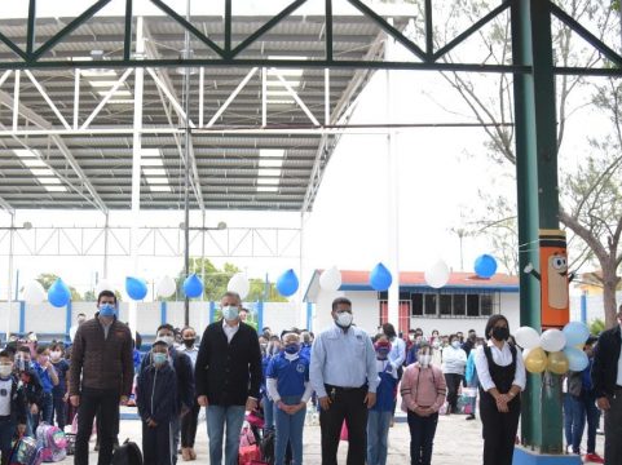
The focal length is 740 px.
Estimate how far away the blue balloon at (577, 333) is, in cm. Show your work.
Edges: (575, 321), (575, 348)
Physical size ~ 27.0 cm
Size in the image = 348 - 321 = 27 px
Depth = focal length * physical size / size in the image = 740 * 27.0 / 27 = 740.0 cm
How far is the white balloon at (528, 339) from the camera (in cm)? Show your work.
Edges: (513, 336), (540, 336)
Physical size ~ 26.2 cm
Size in the image = 540 - 513 = 27 px
Depth = focal length * physical size / size in the image = 740 * 26.2 / 27 = 718.1 cm
